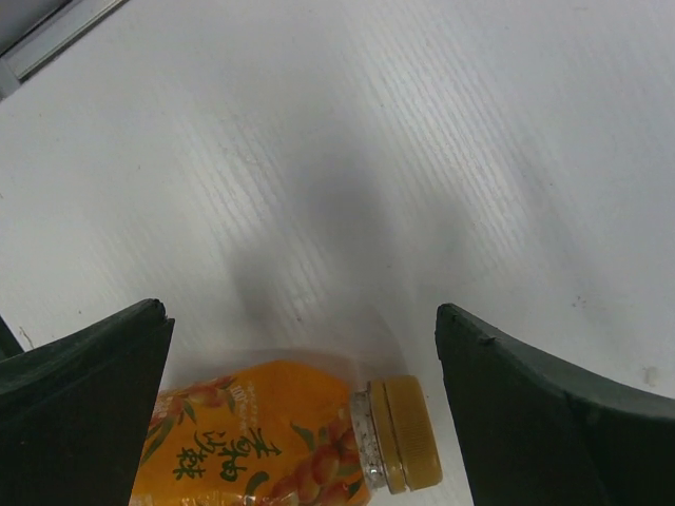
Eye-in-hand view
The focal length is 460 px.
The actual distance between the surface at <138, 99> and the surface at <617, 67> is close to eighteen centimetres.
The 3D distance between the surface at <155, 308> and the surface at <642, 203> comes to seventeen centimetres.
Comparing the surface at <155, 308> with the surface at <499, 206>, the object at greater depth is the surface at <499, 206>.
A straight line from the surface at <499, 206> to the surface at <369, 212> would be five centimetres long.
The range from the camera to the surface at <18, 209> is twenty centimetres.
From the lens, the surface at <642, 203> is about seventeen centimetres away.
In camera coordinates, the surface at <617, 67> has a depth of sixteen centimetres.
